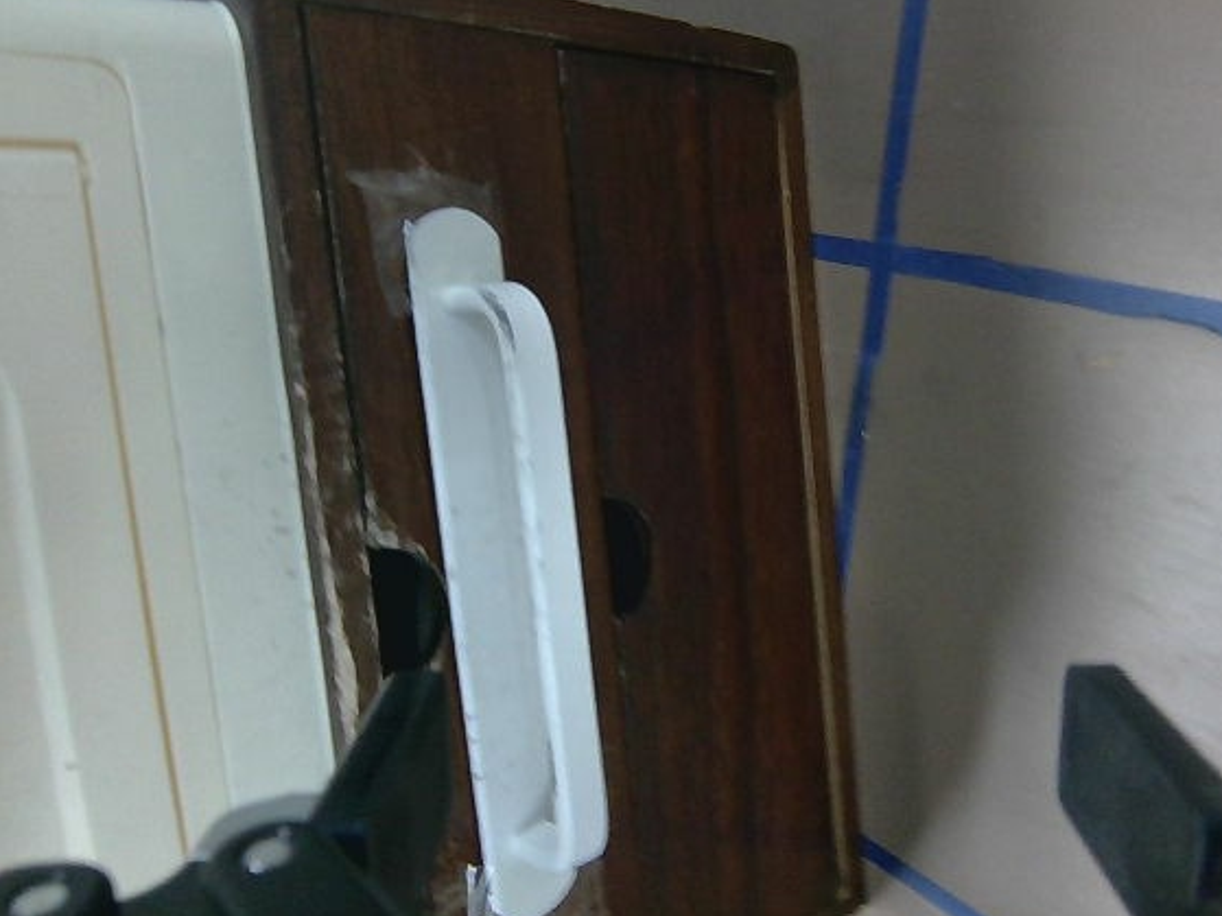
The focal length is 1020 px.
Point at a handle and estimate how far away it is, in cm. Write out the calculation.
Location: (488, 357)
Endpoints: (471, 215), (553, 906)
Size in the image = sqrt((553 - 471)**2 + (906 - 215)**2) = 696 px
Real size ~ 20.3 cm
Depth = focal length * real size / size in the image = 1020 * 20.3 / 696 = 29.8 cm
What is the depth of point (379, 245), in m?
0.273
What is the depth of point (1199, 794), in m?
0.109
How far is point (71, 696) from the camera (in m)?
0.232
